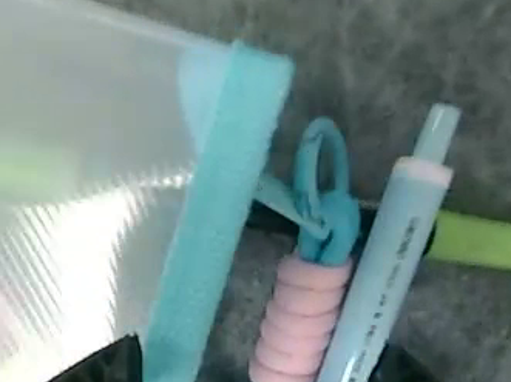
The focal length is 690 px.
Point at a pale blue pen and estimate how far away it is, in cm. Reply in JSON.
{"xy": [372, 299], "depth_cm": 14.4}
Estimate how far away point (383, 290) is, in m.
0.14
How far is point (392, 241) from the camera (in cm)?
14.0
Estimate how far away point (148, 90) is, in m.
0.15
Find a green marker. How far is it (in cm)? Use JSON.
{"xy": [485, 245], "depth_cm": 15.0}
